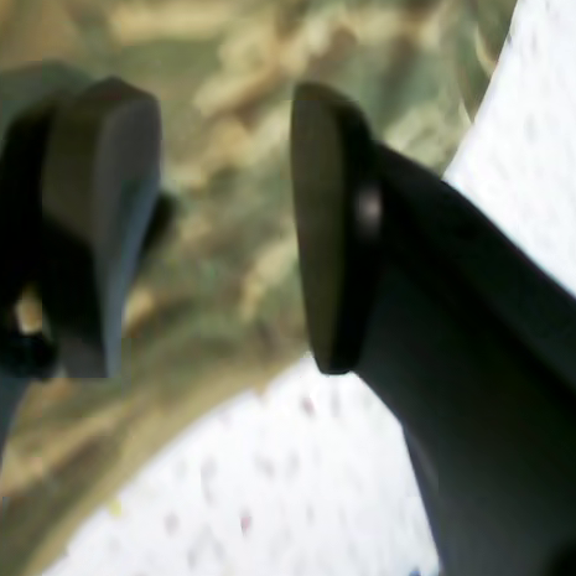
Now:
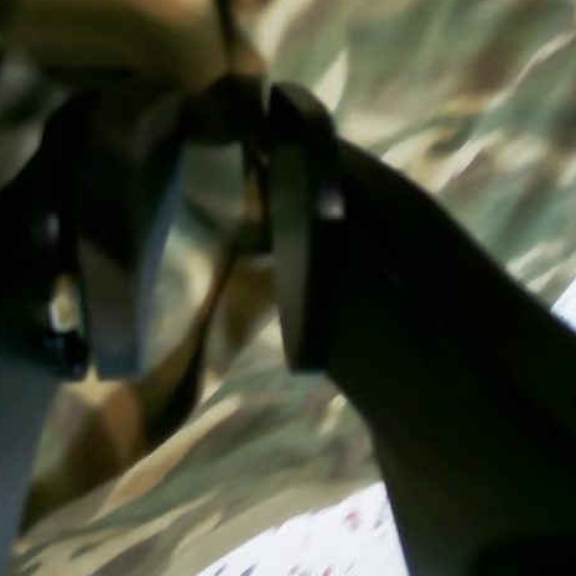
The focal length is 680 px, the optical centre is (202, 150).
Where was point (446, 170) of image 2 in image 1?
[297, 46]
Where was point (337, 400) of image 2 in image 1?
[250, 283]
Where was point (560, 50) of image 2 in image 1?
out of view
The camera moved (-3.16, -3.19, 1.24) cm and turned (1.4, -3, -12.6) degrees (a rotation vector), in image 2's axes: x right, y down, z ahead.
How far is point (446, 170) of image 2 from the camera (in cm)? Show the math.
In image 1: (297, 46)
Lens distortion: small
With the camera's turn undone = (297, 46) rotated by (-1.4, 3, 12.6) degrees = (352, 89)
Shift in x = 352 - 446 = -94 px
Pixels from centre = 352 - 202 = 150 px
Depth = (focal length × move right - pixels from centre × move ahead) / shift = (680 × (-3.16) - 150 × 1.24) / (-94) = (-2148.8 - 186) / (-94) = -2334.8 / (-94) = 24.8 cm
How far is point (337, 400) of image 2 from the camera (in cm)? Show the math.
In image 1: (250, 283)
Lens distortion: small
With the camera's turn undone = (250, 283) rotated by (-1.4, 3, 12.6) degrees = (254, 312)
Shift in y = 312 - 400 = -88 px
Pixels from centre = 312 - 150 = 162 px
Depth = (focal length × move down - pixels from centre × move ahead) / shift = (680 × (-3.19) - 162 × 1.24) / (-88) = (-2169.2 - 200.88) / (-88) = -2370.08 / (-88) = 26.9 cm
